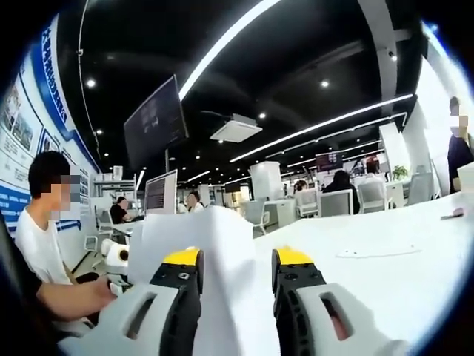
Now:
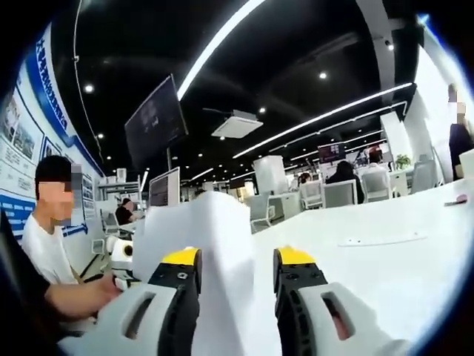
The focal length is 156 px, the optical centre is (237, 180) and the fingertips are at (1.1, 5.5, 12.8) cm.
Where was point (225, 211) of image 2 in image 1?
[226, 216]
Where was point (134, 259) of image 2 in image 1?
[129, 264]
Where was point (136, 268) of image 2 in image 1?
[131, 272]
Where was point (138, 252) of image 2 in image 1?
[133, 258]
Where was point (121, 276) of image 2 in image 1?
[116, 281]
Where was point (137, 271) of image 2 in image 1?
[132, 276]
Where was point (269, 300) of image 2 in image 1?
[268, 302]
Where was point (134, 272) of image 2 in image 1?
[129, 277]
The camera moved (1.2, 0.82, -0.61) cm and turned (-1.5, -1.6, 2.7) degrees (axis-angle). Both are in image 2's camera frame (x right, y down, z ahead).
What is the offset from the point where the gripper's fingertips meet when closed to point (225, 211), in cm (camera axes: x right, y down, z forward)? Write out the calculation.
Same point in image 1: (226, 216)
Lens distortion: small
Corrected for the turn = (226, 216) rotated by (1.5, 1.6, -2.7) degrees = (232, 212)
Shift in x = 232 - 225 = 7 px, too small to triangulate
Depth ~ 15.3 cm
Right of the camera = (x - centre x) * depth / focal length = (225 - 237) * 15.3 / 156 = -1.2 cm
Down from the camera = (y - centre y) * depth / focal length = (211 - 180) * 15.3 / 156 = 3.0 cm
Offset = (right, down, depth) - fingertips = (-1.2, 3.0, 15.3) - (1.1, 5.5, 12.8) = (-2.3, -2.5, 2.5) cm
Between the fingers? no
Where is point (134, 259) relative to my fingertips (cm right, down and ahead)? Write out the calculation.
Same point in image 1: (129, 264)
Lens distortion: too large to triangulate
Depth ~ 22.3 cm
Right of the camera ~ -19.8 cm
Down from the camera ~ 15.2 cm
Offset = (right, down, depth) - fingertips = (-19.8, 15.2, 22.3) - (1.1, 5.5, 12.8) = (-20.9, 9.7, 9.5) cm
Between the fingers? no
